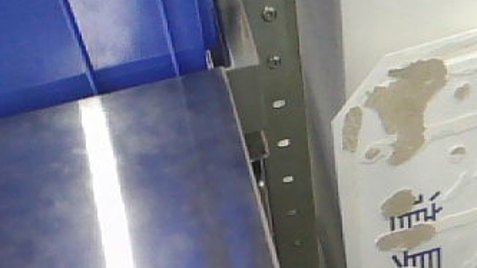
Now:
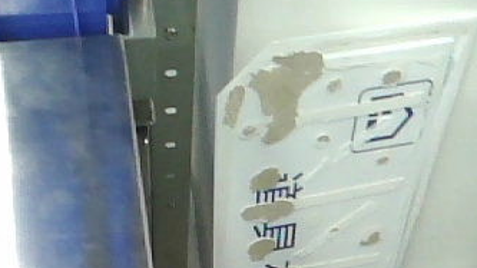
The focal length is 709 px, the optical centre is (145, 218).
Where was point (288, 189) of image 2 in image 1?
[426, 212]
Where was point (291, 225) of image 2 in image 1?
[435, 250]
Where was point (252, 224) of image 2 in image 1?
[390, 254]
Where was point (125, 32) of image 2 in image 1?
[226, 64]
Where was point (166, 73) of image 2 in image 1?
[275, 104]
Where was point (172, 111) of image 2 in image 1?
[285, 143]
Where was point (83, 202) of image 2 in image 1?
[205, 245]
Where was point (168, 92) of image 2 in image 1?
[278, 124]
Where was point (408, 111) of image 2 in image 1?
out of view
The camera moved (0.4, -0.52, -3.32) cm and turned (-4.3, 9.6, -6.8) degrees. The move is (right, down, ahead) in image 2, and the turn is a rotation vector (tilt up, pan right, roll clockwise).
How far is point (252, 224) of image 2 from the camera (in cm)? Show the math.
In image 1: (390, 254)
Lens distortion: small
Corrected for the turn = (390, 254) rotated by (4.3, -9.6, 6.8) degrees = (260, 221)
Shift in x = 260 − 252 = 8 px, too small to triangulate
Depth ≈ 101.1 cm
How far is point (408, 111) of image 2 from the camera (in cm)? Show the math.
In image 1: out of view, so can't triangulate
Depth ≈ 92.5 cm
